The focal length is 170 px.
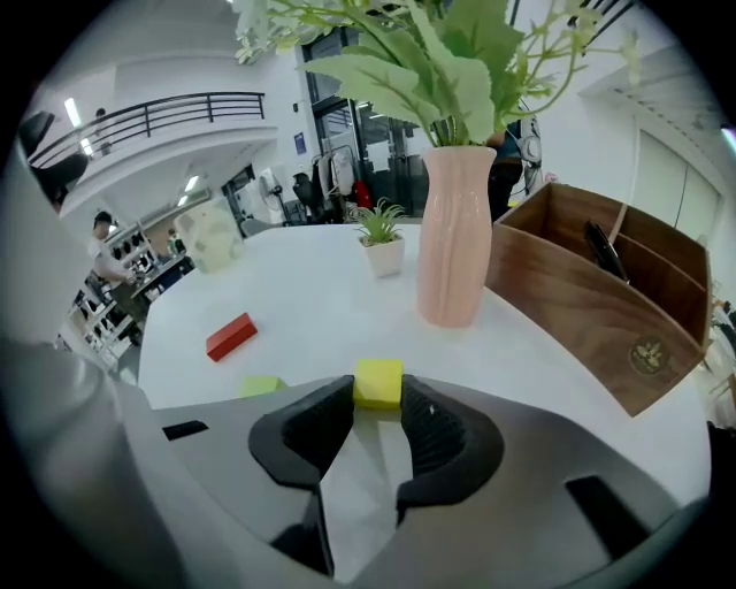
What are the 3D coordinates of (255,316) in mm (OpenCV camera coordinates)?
(-154, 29, 193)

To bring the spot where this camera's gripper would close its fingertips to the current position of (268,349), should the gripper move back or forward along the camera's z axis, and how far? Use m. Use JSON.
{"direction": "forward", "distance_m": 0.041}

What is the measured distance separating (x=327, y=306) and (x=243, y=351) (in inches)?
4.02

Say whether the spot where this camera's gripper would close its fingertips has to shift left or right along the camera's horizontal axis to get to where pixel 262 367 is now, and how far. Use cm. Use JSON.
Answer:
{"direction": "left", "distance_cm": 9.4}

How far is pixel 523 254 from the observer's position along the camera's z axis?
4.66 inches

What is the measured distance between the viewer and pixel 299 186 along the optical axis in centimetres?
226.3

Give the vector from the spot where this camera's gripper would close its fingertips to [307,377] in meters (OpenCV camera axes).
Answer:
(-0.046, 0.011, 0.013)

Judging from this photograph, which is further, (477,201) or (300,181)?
(300,181)

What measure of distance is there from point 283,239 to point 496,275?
559 mm

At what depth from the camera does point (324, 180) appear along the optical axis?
9.391 ft

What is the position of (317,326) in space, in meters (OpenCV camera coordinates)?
(-0.059, 0.032, 0.166)

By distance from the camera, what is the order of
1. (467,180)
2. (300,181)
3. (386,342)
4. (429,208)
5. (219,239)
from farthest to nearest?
(300,181) > (219,239) > (386,342) > (429,208) > (467,180)

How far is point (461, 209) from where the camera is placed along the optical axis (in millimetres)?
93

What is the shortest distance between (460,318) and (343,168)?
358.5cm

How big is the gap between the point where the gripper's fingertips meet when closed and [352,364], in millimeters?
24

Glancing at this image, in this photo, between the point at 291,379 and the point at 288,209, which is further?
the point at 288,209

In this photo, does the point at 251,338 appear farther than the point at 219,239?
No

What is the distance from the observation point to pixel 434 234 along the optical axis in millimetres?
115

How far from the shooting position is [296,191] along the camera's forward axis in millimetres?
2355

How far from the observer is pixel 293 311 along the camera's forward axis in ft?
0.631

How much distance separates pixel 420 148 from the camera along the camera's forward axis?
243.2 cm

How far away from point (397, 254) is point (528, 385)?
178 millimetres

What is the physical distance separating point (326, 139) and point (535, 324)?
4.582m

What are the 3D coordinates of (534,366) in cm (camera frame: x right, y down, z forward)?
(11.2, 5.2, 9.4)

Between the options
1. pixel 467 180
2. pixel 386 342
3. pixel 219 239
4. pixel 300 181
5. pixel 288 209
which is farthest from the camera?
pixel 288 209

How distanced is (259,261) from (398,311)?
38.2 centimetres

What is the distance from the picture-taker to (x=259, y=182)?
3.317 metres
